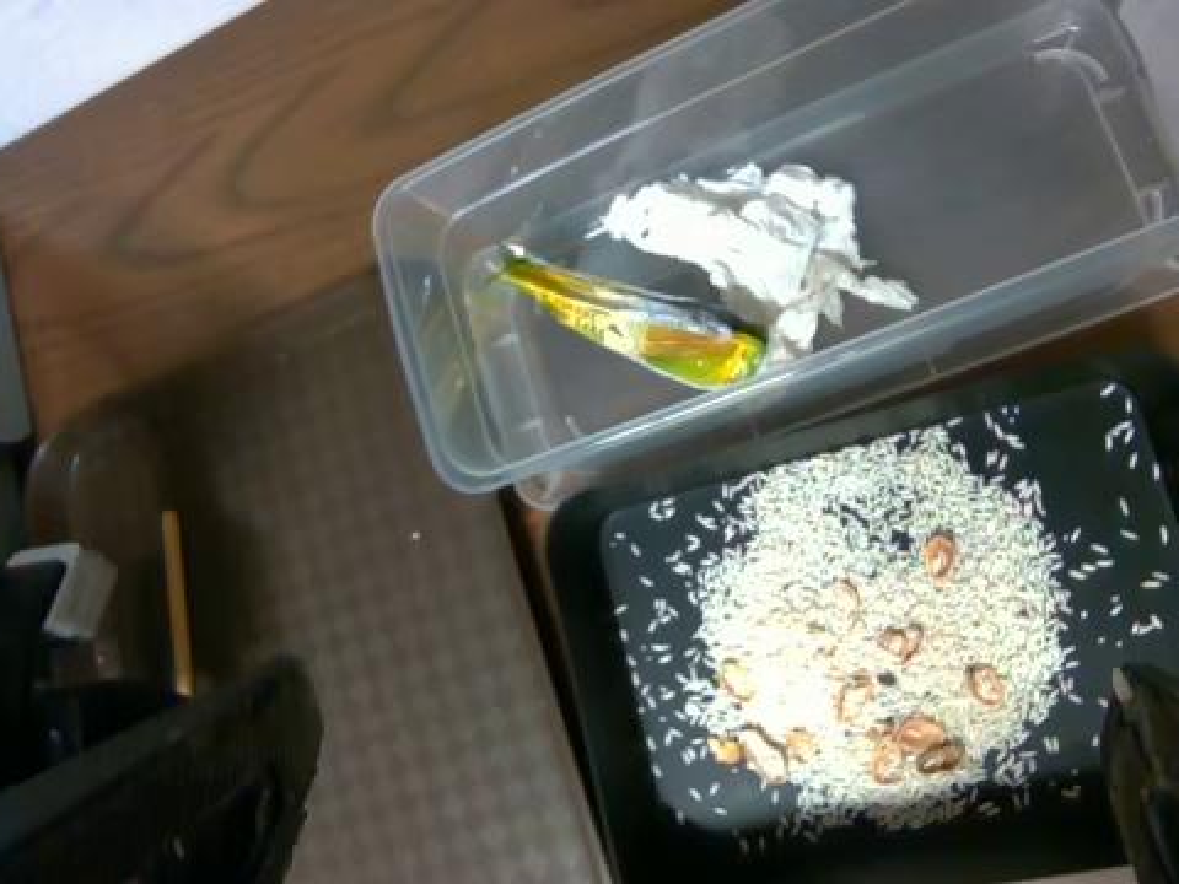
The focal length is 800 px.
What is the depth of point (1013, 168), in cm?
35.2
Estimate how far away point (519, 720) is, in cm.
39.2
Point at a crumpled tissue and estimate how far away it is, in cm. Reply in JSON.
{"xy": [745, 234], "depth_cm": 35.0}
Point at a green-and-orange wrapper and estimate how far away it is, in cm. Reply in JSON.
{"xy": [634, 320], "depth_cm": 36.5}
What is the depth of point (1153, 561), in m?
0.326
